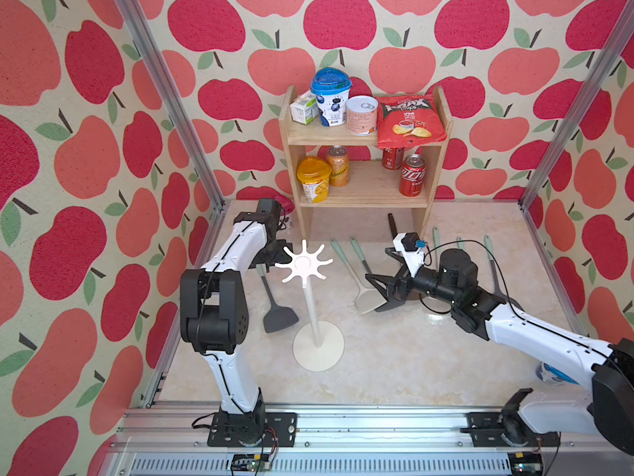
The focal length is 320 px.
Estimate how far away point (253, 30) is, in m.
0.83
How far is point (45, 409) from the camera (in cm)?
58.1
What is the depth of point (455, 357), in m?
0.87
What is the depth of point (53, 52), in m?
0.58
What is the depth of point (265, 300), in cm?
97.4
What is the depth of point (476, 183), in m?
1.22
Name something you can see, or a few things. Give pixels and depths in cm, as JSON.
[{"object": "wooden two-tier shelf", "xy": [370, 184], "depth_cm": 98.8}, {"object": "red chips bag", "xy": [402, 122], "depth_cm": 76.0}, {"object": "blue lid yogurt cup", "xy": [331, 86], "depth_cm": 75.1}, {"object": "pink tin can", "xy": [361, 110], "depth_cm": 74.5}, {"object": "yellow mango cup", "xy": [314, 172], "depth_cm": 86.6}, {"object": "orange soda can", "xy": [337, 155], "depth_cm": 90.3}]
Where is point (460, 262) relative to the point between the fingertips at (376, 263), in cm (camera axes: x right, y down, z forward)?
14.9, -1.6, -15.3
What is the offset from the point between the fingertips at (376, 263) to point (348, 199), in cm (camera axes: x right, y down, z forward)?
-6.9, -17.0, 18.5
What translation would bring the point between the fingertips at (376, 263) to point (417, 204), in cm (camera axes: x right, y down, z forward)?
13.0, -15.4, 17.1
